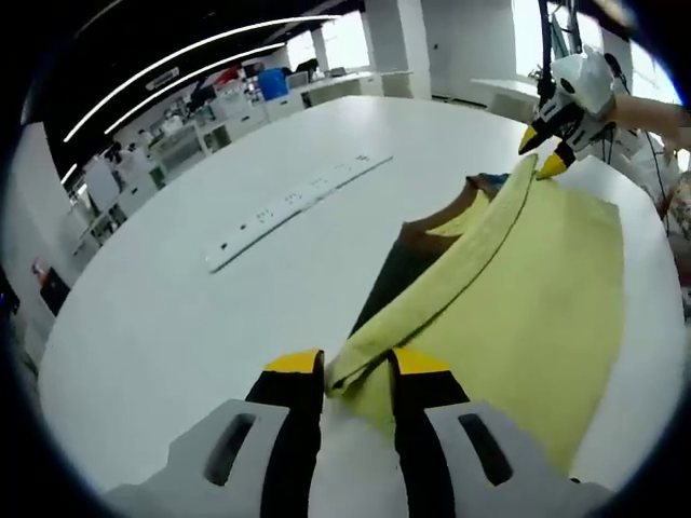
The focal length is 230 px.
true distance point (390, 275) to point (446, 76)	530.3 centimetres
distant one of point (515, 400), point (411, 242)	point (411, 242)
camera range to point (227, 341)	15.4 centimetres
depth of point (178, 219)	32.2 centimetres
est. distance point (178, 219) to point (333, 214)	31.0 centimetres
